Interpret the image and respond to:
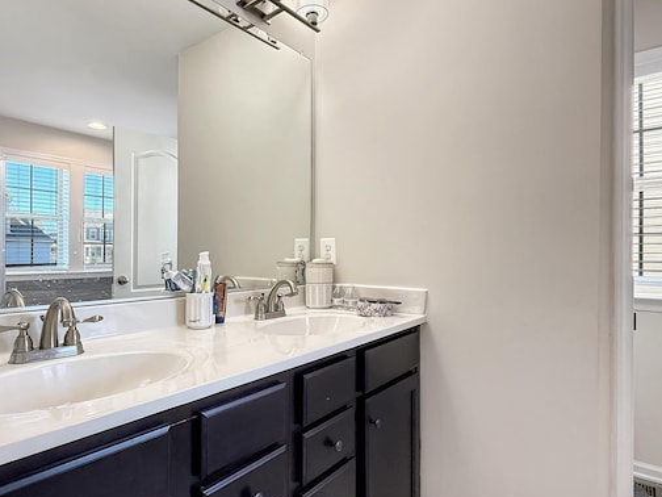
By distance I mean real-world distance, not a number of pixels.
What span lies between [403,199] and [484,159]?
1.15 feet

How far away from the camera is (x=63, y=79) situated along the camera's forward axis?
3.70 ft

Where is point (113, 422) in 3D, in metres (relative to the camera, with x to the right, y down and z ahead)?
(-0.36, 0.29, 0.66)

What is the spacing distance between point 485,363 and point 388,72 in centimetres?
127

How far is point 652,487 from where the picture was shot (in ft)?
6.70

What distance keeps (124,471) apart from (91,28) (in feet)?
4.05

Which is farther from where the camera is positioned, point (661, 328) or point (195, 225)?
point (661, 328)

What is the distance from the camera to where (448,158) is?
1608 millimetres

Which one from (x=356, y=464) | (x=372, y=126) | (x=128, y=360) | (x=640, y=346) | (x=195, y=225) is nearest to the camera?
(x=128, y=360)

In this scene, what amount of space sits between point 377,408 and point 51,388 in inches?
37.5

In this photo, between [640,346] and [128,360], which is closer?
[128,360]

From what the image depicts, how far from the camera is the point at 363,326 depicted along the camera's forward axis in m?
1.44

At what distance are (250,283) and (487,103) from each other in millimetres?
1194

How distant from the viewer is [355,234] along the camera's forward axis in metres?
1.87

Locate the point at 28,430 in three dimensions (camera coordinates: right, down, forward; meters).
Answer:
(-0.45, 0.27, 0.58)

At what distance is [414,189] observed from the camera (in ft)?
5.55

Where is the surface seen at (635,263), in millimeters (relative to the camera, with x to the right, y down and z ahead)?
(1711, 83, 2335)

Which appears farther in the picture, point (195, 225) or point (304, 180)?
point (304, 180)

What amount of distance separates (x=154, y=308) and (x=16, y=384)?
1.58ft

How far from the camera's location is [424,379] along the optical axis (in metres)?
1.67

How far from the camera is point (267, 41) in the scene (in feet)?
5.90

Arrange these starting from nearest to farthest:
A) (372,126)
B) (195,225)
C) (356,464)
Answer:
1. (356,464)
2. (195,225)
3. (372,126)

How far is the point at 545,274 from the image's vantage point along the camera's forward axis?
1.42 metres
